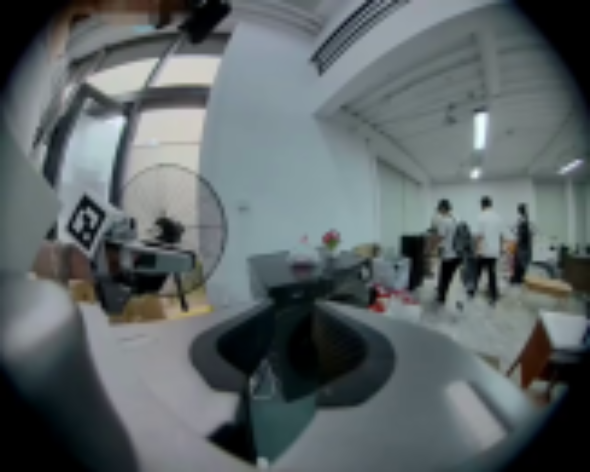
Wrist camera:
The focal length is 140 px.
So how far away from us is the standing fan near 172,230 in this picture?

0.67 metres

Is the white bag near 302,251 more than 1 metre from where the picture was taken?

no

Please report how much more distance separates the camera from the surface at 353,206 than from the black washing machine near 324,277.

1.18 metres

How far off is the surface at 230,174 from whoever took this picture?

1.05 metres

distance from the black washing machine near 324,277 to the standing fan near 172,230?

0.87 metres

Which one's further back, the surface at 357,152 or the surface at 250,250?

the surface at 357,152

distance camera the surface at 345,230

1.64 metres

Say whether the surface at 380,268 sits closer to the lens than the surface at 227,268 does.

no

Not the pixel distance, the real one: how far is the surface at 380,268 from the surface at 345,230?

0.67 metres

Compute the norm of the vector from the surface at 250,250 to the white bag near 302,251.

0.66 metres

